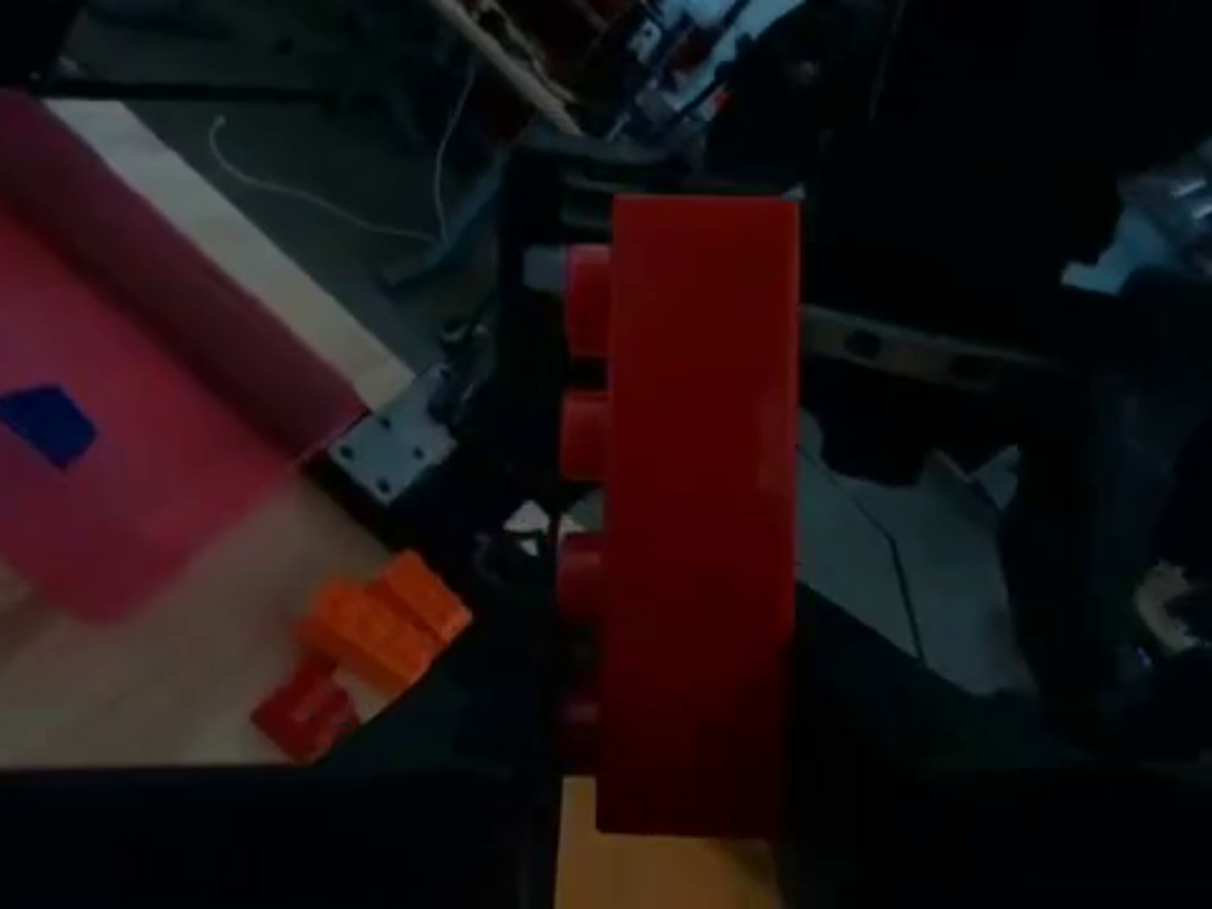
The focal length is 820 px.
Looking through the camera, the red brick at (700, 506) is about 3.2 in away.
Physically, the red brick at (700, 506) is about 2.6 in in length.
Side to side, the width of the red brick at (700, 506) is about 0.7 in.
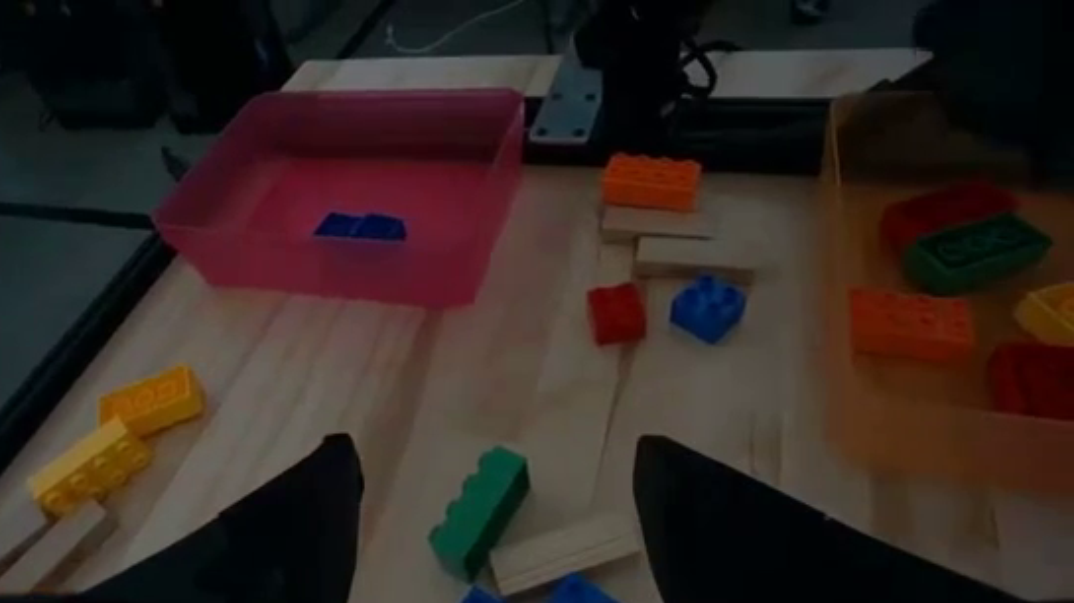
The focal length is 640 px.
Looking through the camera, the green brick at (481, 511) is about 12.5 in away.
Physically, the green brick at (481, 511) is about 2.6 in in length.
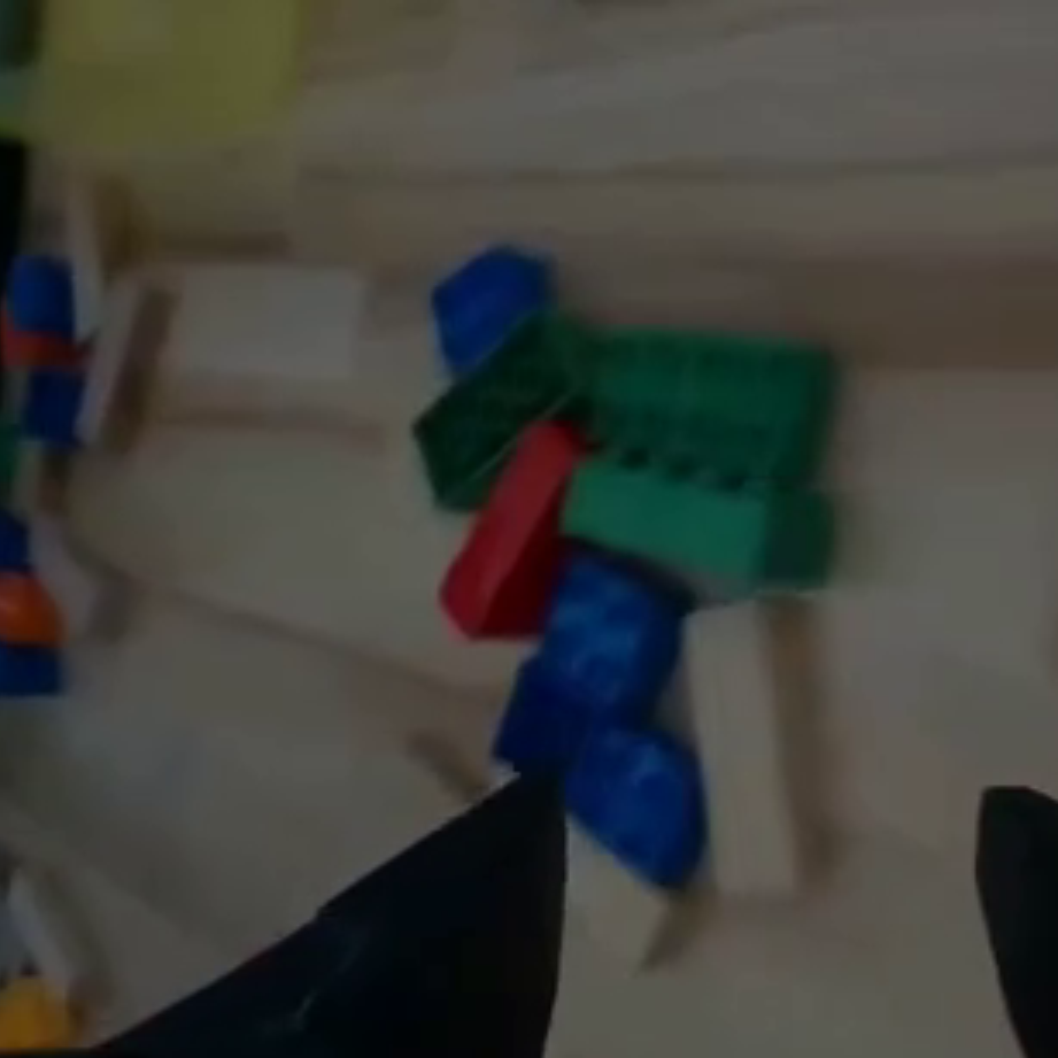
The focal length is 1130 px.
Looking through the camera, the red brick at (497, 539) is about 12.3 in away.
